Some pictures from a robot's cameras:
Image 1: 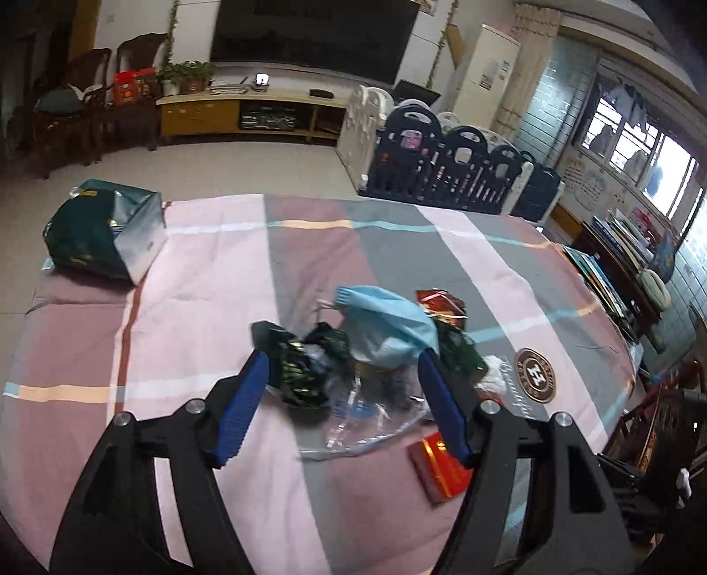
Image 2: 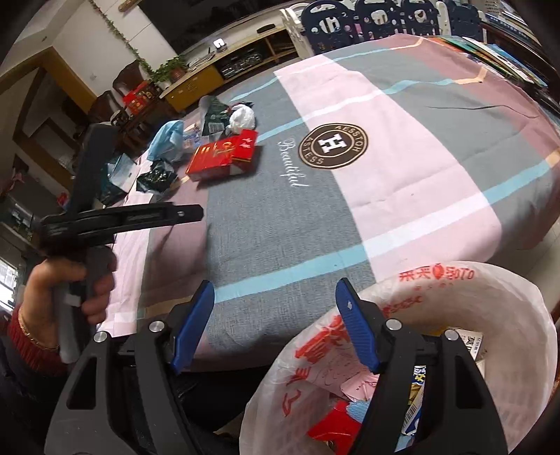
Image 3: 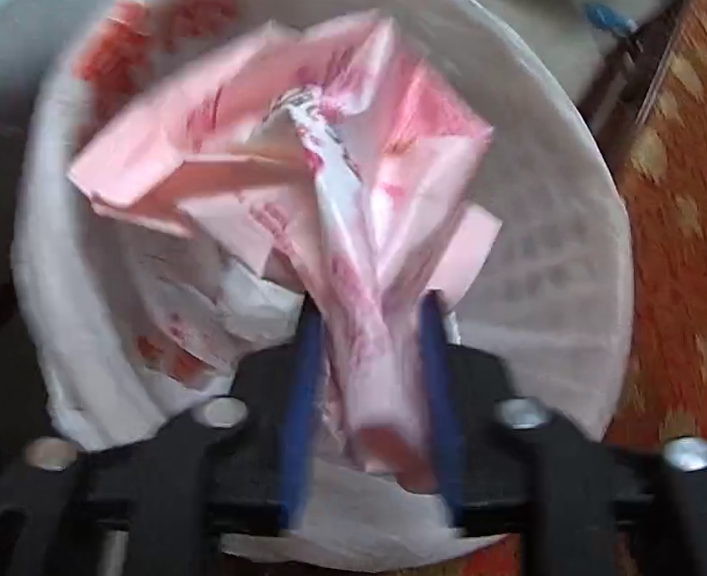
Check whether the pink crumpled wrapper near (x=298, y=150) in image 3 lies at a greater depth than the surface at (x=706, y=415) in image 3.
no
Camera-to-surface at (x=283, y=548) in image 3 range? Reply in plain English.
Relative to the camera, the surface at (x=283, y=548) in image 3 sits at a depth of 0.16 metres.
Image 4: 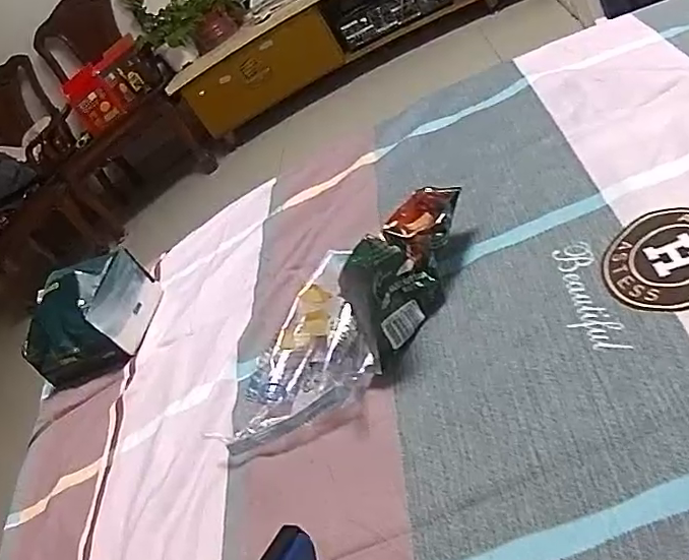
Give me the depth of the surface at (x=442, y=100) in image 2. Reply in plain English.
The camera sees the surface at (x=442, y=100) in image 2 at a depth of 0.19 metres.
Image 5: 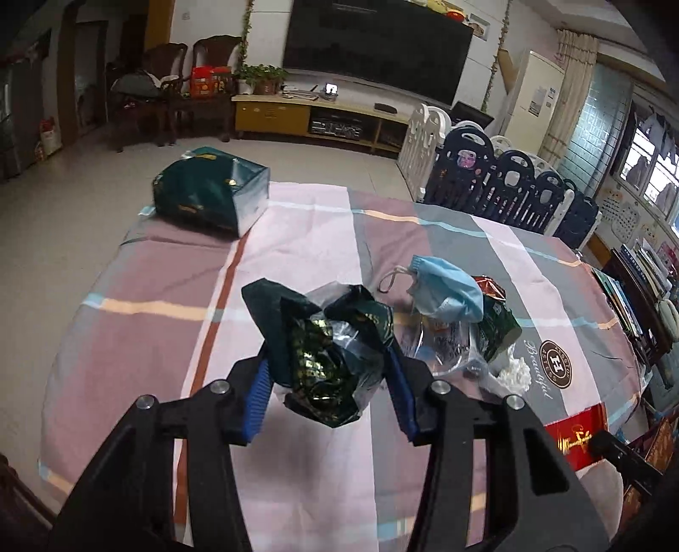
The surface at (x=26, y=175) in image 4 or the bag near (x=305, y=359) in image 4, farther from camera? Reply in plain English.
Of the surface at (x=26, y=175) in image 4 and the bag near (x=305, y=359) in image 4, the more remote from the camera is the surface at (x=26, y=175) in image 4.
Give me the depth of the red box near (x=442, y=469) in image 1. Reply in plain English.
The distance between the camera and the red box near (x=442, y=469) in image 1 comes out to 0.15 metres.
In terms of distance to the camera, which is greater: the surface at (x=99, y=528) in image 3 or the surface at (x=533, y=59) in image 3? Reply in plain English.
From the camera's viewpoint, the farther of the surface at (x=99, y=528) in image 3 and the surface at (x=533, y=59) in image 3 is the surface at (x=533, y=59) in image 3.
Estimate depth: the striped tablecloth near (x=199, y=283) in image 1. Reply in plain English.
The estimated depth of the striped tablecloth near (x=199, y=283) in image 1 from the camera is 0.25 metres.
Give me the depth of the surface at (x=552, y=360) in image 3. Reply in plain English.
The range from the camera to the surface at (x=552, y=360) in image 3 is 0.27 metres.
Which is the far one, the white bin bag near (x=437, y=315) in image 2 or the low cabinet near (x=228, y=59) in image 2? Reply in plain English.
Comparing the low cabinet near (x=228, y=59) in image 2 and the white bin bag near (x=437, y=315) in image 2, the more distant object is the low cabinet.
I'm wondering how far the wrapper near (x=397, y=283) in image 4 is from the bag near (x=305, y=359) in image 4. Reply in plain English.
The distance of the bag near (x=305, y=359) in image 4 from the wrapper near (x=397, y=283) in image 4 is about 0.07 metres.
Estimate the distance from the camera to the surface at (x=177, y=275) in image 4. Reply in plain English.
By my estimate, the surface at (x=177, y=275) in image 4 is 0.64 metres from the camera.
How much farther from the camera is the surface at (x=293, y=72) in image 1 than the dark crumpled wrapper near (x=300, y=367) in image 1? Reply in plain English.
Compared with the dark crumpled wrapper near (x=300, y=367) in image 1, the surface at (x=293, y=72) in image 1 is farther from the lens by 1.61 metres.
